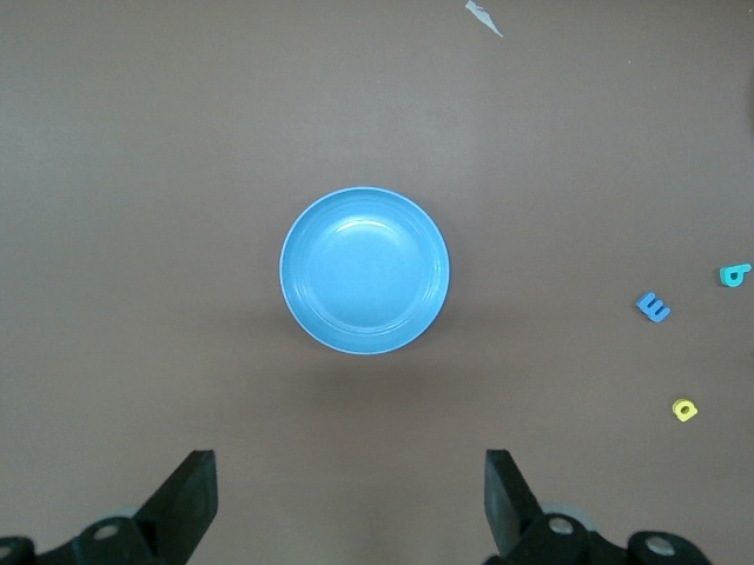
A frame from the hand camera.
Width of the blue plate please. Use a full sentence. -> The breadth of the blue plate is about 0.197 metres.
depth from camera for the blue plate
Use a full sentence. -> The picture puts the blue plate at a depth of 0.549 metres.
